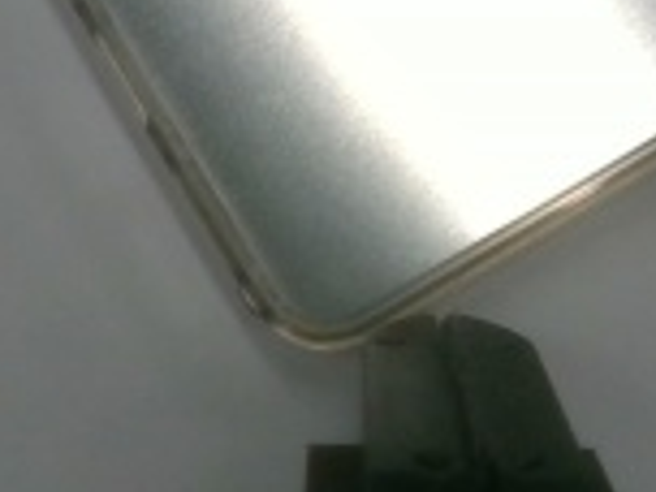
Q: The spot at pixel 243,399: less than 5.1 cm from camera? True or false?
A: False
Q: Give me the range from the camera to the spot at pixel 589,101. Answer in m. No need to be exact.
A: 0.11 m
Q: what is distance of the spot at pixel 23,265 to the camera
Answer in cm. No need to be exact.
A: 12 cm
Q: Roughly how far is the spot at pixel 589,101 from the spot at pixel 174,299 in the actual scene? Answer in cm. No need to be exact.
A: 6 cm
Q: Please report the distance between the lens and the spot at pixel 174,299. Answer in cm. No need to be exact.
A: 11 cm
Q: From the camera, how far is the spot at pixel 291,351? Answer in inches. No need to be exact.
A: 4 in
